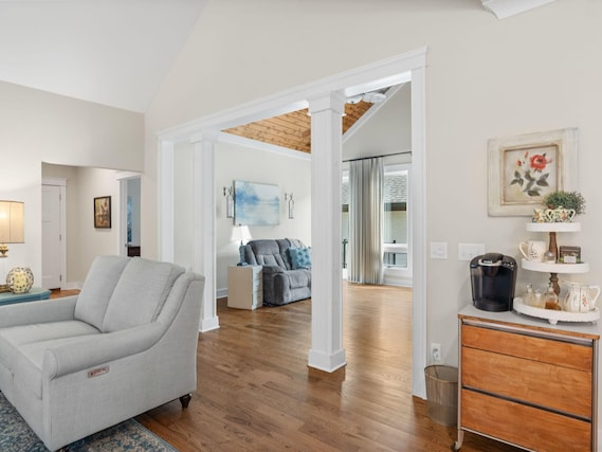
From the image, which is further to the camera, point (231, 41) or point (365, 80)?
point (231, 41)

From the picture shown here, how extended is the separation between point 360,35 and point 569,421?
9.30ft

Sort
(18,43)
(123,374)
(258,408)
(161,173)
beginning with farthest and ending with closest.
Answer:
(161,173)
(18,43)
(258,408)
(123,374)

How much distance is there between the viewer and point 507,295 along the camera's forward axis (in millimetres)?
2121

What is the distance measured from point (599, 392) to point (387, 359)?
65.0 inches

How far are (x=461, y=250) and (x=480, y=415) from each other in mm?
989

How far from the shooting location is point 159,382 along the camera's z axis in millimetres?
2309

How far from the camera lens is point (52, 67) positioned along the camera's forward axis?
162 inches

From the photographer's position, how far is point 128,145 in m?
5.03

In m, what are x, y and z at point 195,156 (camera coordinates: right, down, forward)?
(-1.27, -0.84, 4.44)

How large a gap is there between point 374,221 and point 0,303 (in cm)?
600

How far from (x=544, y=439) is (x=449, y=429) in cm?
59

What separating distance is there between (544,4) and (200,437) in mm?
3247

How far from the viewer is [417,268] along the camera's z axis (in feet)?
8.78

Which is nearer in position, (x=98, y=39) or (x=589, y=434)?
(x=589, y=434)

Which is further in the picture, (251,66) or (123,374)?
(251,66)

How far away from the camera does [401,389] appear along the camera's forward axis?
2.83 m

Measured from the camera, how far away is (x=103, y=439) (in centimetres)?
215

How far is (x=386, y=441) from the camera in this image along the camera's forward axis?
216 centimetres

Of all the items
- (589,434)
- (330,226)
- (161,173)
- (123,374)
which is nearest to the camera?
(589,434)

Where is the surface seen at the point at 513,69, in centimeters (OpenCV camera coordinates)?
(131, -96, 230)

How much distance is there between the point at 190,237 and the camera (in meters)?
5.49

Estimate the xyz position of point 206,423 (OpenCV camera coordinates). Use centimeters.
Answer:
(-59, 125, 233)
